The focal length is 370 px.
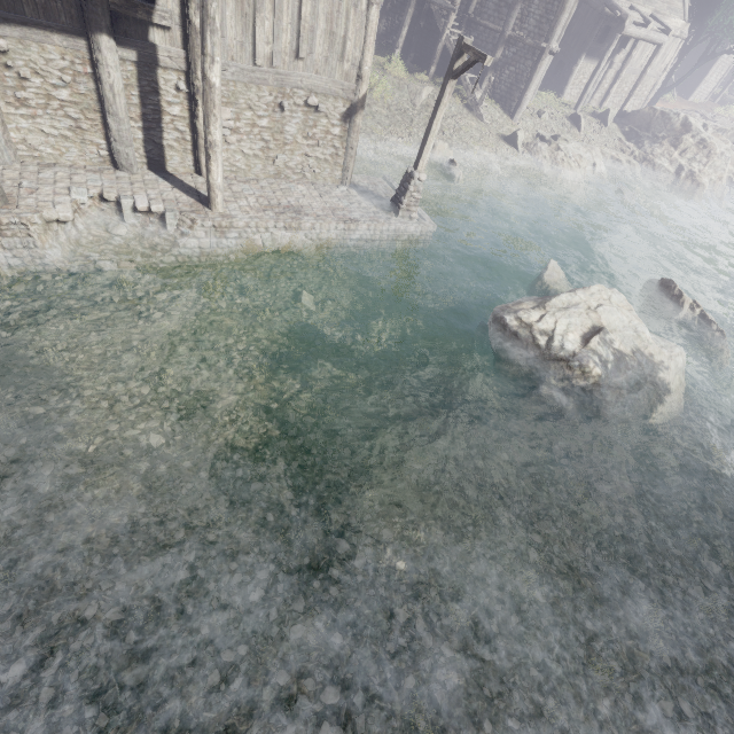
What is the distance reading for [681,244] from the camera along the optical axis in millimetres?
21047

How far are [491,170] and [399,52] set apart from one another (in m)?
9.55

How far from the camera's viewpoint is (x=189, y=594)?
5629 millimetres

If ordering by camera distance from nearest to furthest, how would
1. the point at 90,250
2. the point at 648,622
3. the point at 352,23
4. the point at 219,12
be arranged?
the point at 648,622 < the point at 219,12 < the point at 90,250 < the point at 352,23

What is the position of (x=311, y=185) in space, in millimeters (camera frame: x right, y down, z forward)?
(-1996, -6524, 13172)

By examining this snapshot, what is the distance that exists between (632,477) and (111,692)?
1102 cm

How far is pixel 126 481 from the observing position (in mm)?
6520

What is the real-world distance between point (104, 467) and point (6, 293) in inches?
206

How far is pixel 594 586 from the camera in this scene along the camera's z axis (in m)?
7.06

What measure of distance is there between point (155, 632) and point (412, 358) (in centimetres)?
773

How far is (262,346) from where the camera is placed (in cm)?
923

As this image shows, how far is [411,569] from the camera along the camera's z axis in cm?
657

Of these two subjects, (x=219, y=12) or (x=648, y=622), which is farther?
(x=219, y=12)

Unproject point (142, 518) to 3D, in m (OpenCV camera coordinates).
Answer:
(-3.77, 2.55, 6.16)

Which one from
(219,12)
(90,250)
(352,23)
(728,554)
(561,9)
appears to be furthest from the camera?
(561,9)

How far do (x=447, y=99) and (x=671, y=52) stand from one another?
103ft

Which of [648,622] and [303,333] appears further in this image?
[303,333]

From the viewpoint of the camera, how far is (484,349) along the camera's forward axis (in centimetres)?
1126

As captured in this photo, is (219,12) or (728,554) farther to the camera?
(728,554)

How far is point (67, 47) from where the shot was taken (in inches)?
329

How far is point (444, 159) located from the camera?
18484 millimetres

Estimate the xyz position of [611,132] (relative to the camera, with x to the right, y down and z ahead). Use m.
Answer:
(17.52, -16.79, 26.27)

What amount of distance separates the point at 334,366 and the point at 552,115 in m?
25.6
